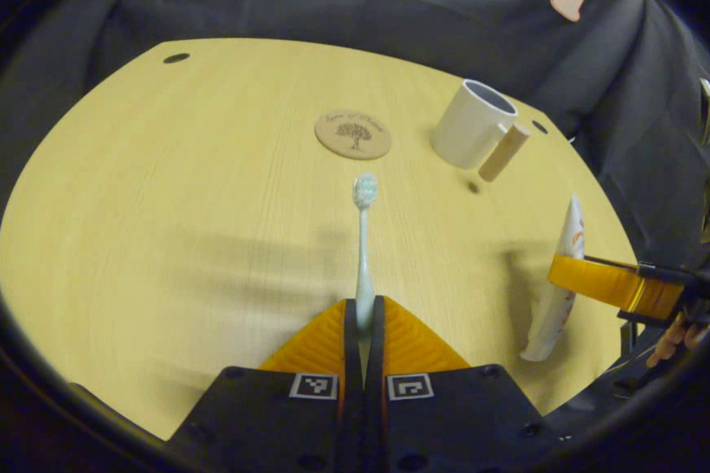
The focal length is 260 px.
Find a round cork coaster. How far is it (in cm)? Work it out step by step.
Position in the image: (354, 135)
Edge pixels: (315, 124), (391, 145)
Span in pixels = √((391 − 315)² + (145 − 124)²) = 79 px
Real span ≈ 9.3 cm
Distance = focal length × real span / span in pixels = 260 × 9.3 / 79 = 30.6 cm
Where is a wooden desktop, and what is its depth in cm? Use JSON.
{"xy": [170, 224], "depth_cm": 16.3}
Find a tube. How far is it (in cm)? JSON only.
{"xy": [550, 318], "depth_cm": 14.4}
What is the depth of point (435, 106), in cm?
42.3
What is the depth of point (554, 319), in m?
0.14
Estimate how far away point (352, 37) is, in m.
0.59
